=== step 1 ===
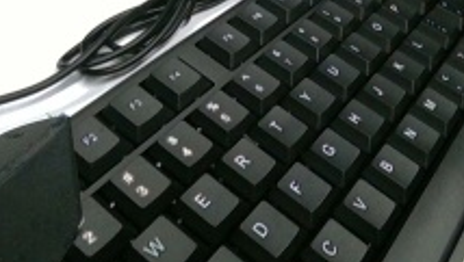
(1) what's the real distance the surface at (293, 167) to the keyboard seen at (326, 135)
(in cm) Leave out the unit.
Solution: 1.9
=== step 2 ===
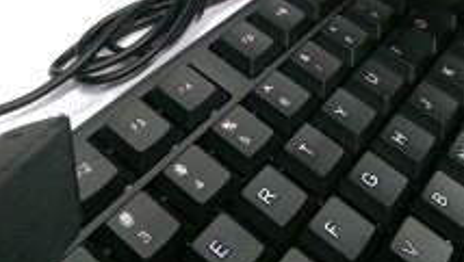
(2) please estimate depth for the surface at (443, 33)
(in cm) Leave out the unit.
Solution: 17.0
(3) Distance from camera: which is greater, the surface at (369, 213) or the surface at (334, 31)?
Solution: surface at (334, 31)
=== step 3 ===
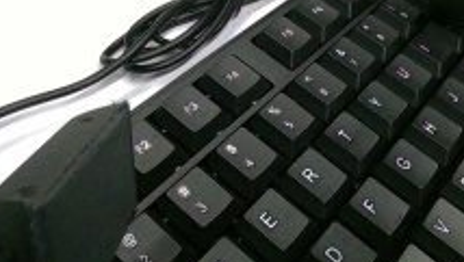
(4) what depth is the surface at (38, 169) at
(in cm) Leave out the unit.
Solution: 7.3
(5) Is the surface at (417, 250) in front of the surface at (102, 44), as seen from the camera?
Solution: yes
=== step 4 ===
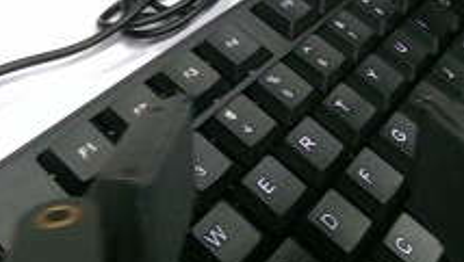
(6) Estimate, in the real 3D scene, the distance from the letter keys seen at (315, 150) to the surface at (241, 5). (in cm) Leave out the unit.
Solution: 6.3
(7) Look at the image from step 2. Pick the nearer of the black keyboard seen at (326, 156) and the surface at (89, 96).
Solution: black keyboard seen at (326, 156)
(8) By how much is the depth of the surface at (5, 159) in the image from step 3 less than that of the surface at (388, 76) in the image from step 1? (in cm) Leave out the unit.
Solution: 3.2
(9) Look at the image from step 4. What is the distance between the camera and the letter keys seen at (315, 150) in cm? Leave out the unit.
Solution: 13.6
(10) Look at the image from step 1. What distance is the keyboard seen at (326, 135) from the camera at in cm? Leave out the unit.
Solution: 16.4
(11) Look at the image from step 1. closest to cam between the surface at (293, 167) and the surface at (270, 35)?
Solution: surface at (293, 167)
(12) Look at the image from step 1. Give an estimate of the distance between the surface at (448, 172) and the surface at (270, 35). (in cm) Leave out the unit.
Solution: 8.7
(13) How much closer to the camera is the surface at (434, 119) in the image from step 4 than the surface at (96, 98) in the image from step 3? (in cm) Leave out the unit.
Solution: 8.7
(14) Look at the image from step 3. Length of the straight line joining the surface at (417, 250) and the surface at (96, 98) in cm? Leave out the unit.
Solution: 11.7
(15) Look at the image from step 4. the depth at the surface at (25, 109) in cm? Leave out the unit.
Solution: 15.5
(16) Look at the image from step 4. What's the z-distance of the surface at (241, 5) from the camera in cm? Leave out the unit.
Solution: 16.8
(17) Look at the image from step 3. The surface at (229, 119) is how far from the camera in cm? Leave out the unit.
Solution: 14.8
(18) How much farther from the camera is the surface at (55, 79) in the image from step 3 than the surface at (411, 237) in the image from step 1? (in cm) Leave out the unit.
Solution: 2.9
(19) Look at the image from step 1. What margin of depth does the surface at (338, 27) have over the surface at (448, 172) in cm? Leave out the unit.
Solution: 3.6
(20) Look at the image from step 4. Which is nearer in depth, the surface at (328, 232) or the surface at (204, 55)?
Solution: surface at (328, 232)
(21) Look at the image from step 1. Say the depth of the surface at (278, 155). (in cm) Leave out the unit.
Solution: 16.1
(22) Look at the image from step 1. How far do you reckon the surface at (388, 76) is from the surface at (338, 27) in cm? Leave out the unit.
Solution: 3.1
